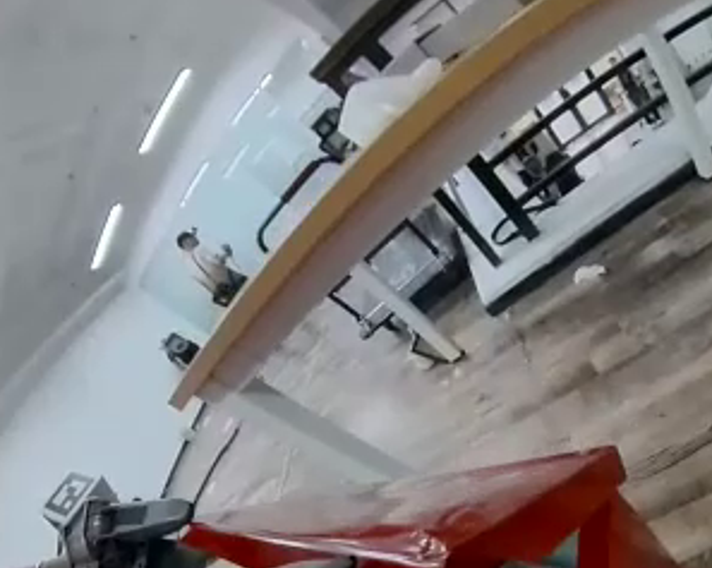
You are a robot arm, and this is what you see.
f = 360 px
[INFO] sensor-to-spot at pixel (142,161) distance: 5.34 metres
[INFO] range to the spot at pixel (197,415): 5.94 metres
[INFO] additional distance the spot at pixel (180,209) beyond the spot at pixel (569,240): 4.64 metres
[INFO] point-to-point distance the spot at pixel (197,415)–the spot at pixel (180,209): 3.41 metres
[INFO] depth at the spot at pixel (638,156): 1.13 metres
